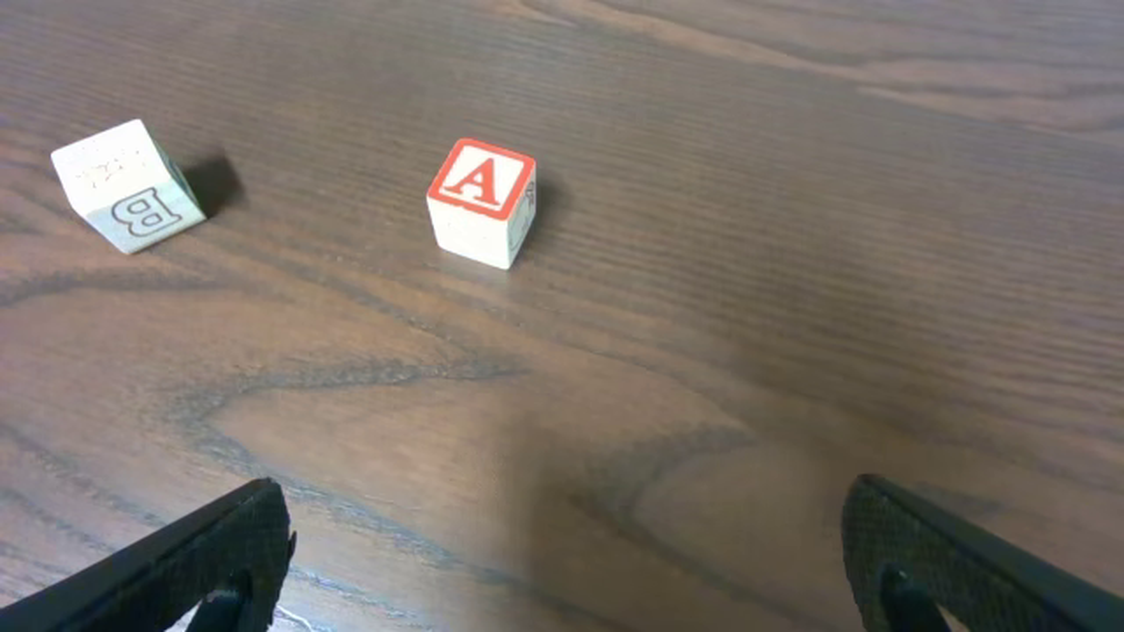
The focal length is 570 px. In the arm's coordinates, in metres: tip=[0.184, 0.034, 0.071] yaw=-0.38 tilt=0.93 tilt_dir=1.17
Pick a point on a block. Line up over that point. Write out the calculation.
Block: at (127, 190)
Going straight down, the gripper lands at: (548, 566)
Gap right in the picture ≈ -0.145 m
Gap up in the picture ≈ 0.113 m
Picture right, in the arm's axes = (cos(yaw), sin(yaw)) = (cos(-0.38), sin(-0.38)) = (0.929, -0.371)
Picture up, in the arm's axes = (-sin(yaw), cos(yaw)) = (0.371, 0.929)
Move = gap right × picture right + gap up × picture up = -0.145 × (0.929, -0.371) + 0.113 × (0.371, 0.929) = (-0.093, 0.159) m
New position = tip + move = (0.184, 0.034) + (-0.093, 0.159) = (0.091, 0.193) m
Length of the move = √((-0.093)² + 0.159²) = 0.184 m
Lined up to begin with (within 0.02 m)? 0.184 ≥ 0.02, so no
